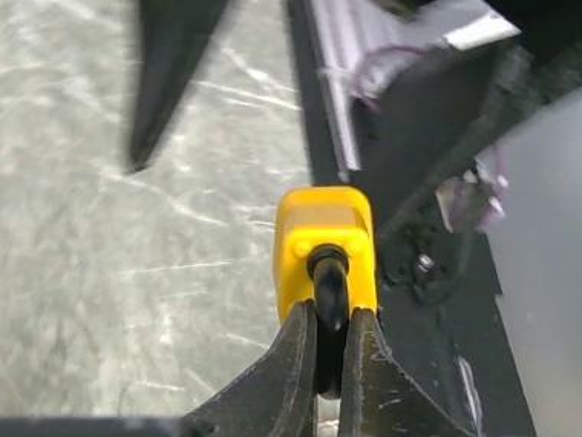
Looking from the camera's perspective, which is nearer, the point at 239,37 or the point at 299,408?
the point at 299,408

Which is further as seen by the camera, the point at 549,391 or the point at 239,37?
the point at 239,37

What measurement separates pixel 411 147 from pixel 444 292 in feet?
1.082

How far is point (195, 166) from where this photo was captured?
0.530m

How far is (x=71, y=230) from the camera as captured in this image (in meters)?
0.479

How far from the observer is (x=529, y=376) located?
0.489 m

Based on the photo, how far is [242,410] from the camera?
0.083m

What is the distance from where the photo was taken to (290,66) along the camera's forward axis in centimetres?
61.1

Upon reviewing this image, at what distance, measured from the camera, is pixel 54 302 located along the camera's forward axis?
0.449 m

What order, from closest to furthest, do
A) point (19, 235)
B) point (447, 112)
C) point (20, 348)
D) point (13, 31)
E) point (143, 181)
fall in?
point (447, 112), point (20, 348), point (19, 235), point (143, 181), point (13, 31)

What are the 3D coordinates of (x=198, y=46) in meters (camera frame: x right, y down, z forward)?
(-0.022, -0.042, 0.152)

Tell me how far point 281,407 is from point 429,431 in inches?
0.85

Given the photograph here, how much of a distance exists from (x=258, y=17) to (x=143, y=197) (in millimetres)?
245

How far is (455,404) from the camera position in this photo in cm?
46.4

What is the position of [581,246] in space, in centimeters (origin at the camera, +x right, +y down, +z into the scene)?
(29.2, 2.7, 57.3)

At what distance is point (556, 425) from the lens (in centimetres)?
47.1

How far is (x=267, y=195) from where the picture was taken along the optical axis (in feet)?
1.740

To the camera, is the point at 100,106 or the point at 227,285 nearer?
the point at 227,285

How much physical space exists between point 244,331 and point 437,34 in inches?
16.64

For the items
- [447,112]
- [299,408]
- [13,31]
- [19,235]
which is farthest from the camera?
[13,31]

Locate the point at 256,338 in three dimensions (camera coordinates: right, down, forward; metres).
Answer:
(-0.026, 0.092, 0.465)

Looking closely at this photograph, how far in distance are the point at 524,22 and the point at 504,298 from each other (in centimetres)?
38.5

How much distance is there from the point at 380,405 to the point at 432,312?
43.6cm
